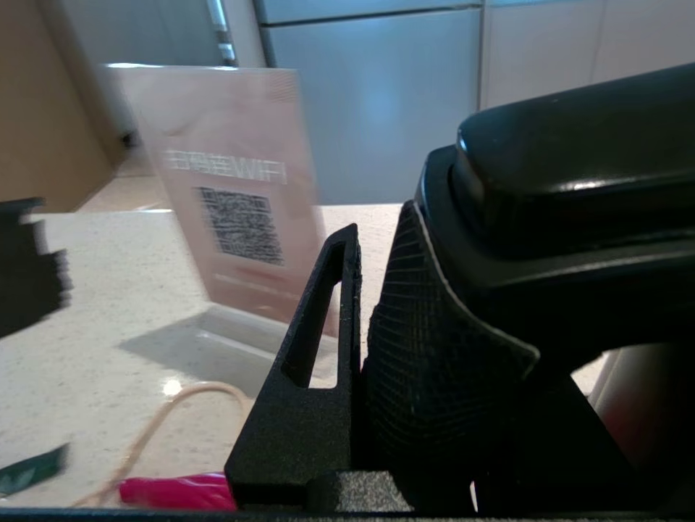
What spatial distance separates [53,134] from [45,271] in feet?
7.876

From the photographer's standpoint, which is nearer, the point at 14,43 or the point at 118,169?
the point at 14,43

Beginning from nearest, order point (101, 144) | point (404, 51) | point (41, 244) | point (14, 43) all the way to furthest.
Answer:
point (41, 244) → point (404, 51) → point (14, 43) → point (101, 144)

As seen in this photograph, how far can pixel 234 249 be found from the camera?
27.1 centimetres

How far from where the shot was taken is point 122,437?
25.2 centimetres

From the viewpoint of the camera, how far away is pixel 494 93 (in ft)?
4.883

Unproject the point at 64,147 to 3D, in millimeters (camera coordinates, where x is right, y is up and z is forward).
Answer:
(-1436, 574, 2414)

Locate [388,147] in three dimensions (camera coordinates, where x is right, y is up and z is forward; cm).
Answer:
(13.7, 37.9, 157.5)

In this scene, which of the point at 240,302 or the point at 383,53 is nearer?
the point at 240,302

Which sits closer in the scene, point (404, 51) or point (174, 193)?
point (174, 193)

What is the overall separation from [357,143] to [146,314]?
1330mm

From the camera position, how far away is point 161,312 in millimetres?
332

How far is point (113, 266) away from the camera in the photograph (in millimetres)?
384

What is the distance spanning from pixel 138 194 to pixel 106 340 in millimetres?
2367

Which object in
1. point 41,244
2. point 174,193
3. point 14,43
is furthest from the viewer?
point 14,43

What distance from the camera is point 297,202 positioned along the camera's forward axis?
8.91 inches

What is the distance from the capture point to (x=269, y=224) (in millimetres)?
244

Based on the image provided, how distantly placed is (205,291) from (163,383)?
65mm

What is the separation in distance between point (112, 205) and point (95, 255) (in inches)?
87.71

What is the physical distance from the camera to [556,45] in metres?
1.365

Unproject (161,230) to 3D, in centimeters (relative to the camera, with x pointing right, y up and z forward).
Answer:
(-16.6, 2.7, 42.4)

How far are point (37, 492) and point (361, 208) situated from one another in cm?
29.7

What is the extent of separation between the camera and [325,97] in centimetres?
148.0
